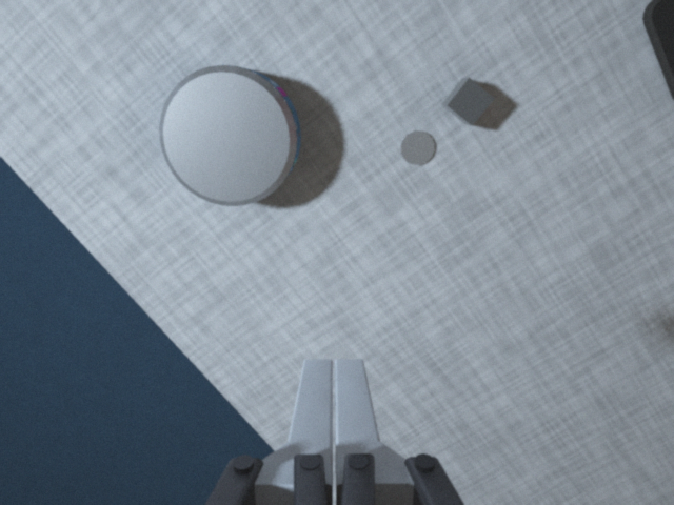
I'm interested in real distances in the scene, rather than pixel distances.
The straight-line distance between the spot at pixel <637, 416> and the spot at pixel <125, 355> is forty-nine inches.
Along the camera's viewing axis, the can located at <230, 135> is twelve inches out.
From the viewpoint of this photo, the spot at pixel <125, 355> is fifty-two inches away.
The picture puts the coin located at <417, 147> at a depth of thirteen inches.
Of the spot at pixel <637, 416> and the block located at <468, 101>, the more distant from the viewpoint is the spot at pixel <637, 416>.
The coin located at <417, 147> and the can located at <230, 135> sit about five inches from each other.
